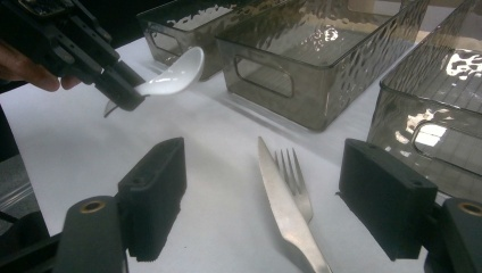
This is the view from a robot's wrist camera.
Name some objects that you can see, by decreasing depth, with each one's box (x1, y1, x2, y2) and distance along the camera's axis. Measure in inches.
- clear gray plastic bin: [138, 0, 284, 80], 13.4 in
- silver fork: [275, 149, 313, 223], 9.1 in
- clear gray plastic bin: [217, 0, 429, 131], 8.6 in
- silver table knife: [258, 136, 332, 273], 6.9 in
- clear gray plastic bin: [368, 0, 482, 201], 6.5 in

